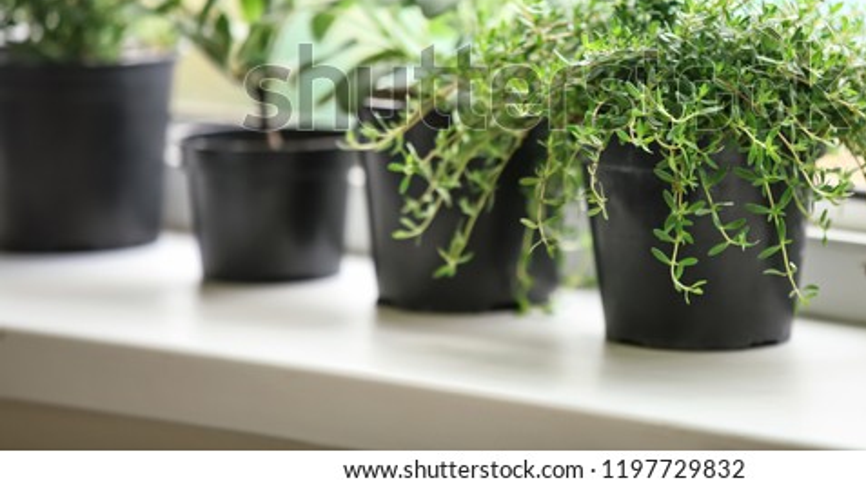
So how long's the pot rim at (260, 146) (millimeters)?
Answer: Estimated 103 millimeters.
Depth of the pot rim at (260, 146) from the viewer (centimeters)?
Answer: That's 141.1 centimeters.
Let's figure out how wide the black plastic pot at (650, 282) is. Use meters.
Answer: Somewhere near 0.116 meters.
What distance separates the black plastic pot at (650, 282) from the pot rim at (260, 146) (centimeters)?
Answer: About 33.9 centimeters apart.
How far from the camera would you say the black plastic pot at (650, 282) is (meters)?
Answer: Maybe 1.178 meters.
